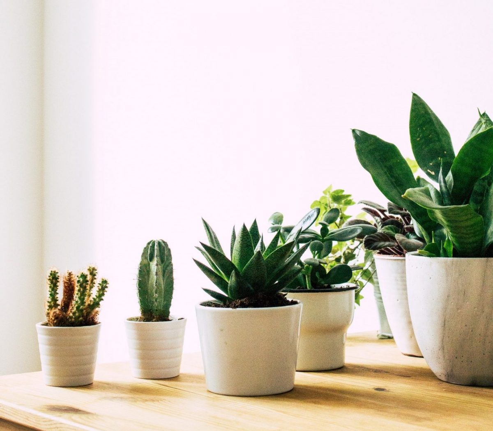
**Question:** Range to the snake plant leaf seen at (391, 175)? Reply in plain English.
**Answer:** 1.107 m from the camera.

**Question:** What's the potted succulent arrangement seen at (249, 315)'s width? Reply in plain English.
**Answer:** Around 0.119 m, I'd say.

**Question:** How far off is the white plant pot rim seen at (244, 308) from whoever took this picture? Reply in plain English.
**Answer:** 1.027 m or so.

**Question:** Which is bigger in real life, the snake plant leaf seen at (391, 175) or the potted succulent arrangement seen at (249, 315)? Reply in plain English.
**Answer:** Larger one: the potted succulent arrangement.

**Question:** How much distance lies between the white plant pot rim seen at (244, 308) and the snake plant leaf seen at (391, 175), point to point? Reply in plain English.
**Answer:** The distance is about 0.250 m.

